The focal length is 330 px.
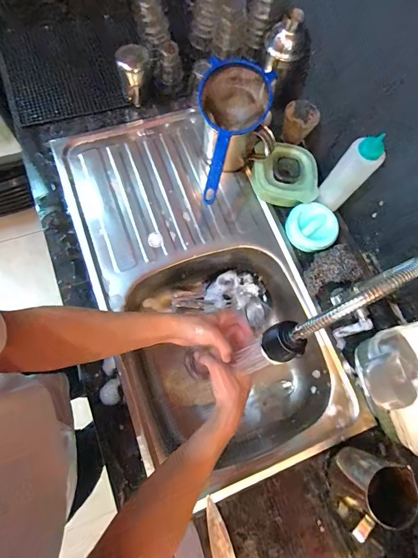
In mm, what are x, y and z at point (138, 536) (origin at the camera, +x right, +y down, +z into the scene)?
(-84, 304, 397)

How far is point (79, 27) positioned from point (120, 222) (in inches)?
22.62

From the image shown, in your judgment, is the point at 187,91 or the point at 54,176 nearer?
the point at 54,176

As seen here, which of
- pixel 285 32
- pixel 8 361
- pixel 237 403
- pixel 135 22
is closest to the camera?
pixel 8 361

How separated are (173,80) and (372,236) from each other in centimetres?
54.7

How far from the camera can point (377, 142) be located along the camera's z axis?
1.772 feet

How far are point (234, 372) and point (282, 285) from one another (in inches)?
10.54

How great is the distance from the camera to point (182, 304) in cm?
71.7

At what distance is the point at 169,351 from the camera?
680 millimetres

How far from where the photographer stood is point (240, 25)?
2.251 ft

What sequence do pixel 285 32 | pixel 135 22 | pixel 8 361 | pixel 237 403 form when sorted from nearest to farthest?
pixel 8 361 < pixel 237 403 < pixel 285 32 < pixel 135 22

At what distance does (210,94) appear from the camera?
0.623 metres

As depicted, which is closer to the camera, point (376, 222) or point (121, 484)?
point (121, 484)

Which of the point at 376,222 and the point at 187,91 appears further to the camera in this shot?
the point at 187,91

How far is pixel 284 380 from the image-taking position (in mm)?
714

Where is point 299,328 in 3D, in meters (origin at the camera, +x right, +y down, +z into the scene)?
(0.106, 0.058, 0.393)

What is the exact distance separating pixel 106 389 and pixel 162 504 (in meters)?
0.210

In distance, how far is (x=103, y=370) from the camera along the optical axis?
57.1cm

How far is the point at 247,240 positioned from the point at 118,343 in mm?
340

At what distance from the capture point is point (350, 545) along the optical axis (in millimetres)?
542

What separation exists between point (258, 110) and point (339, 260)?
33.0cm

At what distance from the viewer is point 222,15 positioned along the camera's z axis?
665 millimetres

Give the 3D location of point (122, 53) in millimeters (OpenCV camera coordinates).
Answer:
(-177, -459, 662)
